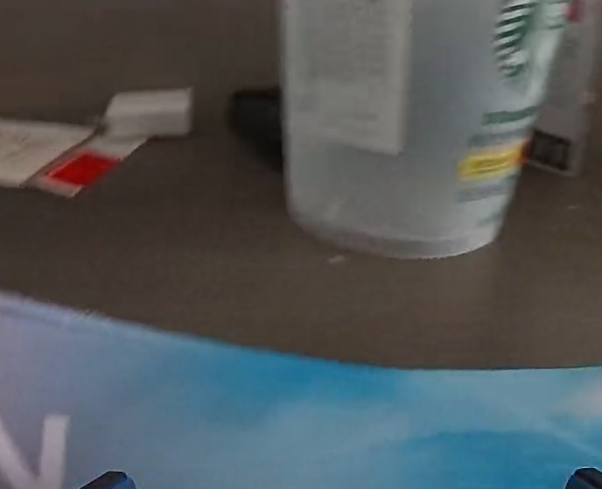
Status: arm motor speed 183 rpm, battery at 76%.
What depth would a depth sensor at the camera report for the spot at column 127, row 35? 42 cm or so.
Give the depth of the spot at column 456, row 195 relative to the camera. Somewhere near 28 cm.
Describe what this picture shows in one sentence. A translucent plastic cup with a green logo and a white label stands on a dark brown surface near some small white and red items, with a blue printed panel in the foreground.
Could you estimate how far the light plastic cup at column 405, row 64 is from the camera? I'd estimate 25 cm.
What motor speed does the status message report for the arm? 183 rpm
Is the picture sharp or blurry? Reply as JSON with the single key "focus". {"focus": "blurry"}
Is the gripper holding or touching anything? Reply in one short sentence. No, the gripper doesn't appear to be holding or touching anything.
